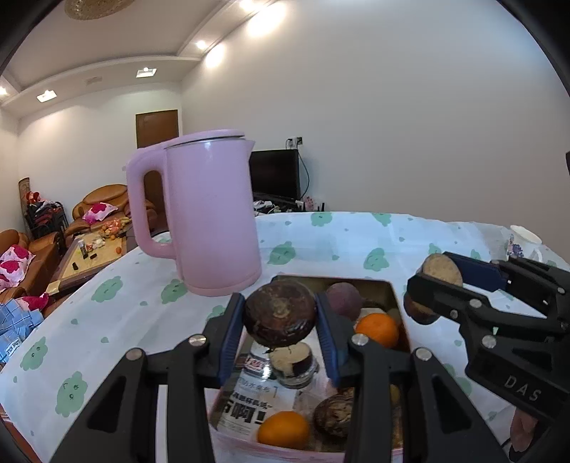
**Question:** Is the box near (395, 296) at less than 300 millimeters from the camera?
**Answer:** Yes.

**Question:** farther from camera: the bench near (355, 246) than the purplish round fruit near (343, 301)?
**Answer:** Yes.

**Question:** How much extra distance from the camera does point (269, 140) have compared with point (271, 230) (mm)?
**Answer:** Estimated 1575 millimeters.

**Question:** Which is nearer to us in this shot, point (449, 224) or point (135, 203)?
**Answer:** That's point (135, 203).

